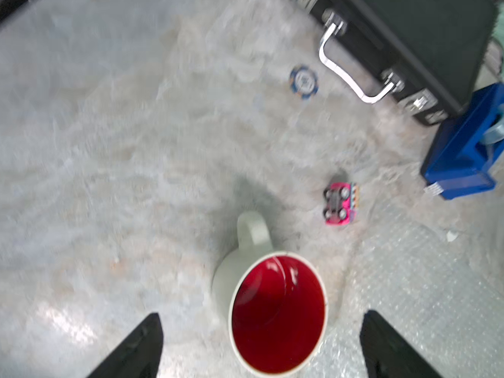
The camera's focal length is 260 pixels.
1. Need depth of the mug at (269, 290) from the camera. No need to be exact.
25 cm
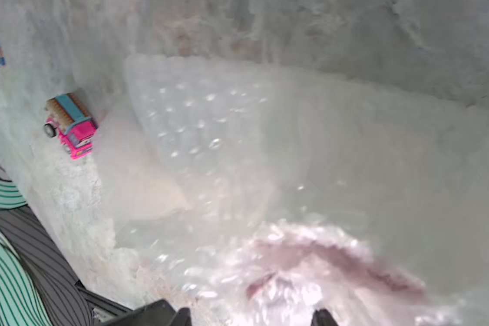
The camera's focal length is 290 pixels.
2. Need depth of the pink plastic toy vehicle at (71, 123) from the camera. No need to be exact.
27 cm
